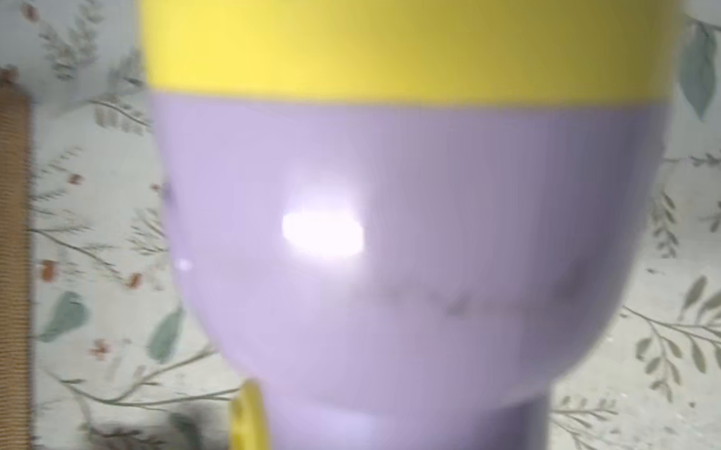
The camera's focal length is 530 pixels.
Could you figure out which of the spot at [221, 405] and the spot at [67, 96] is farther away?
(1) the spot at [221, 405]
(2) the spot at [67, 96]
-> 2
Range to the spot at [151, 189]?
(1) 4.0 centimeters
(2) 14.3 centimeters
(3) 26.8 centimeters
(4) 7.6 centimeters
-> 3
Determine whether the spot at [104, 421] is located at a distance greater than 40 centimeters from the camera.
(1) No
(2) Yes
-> 1
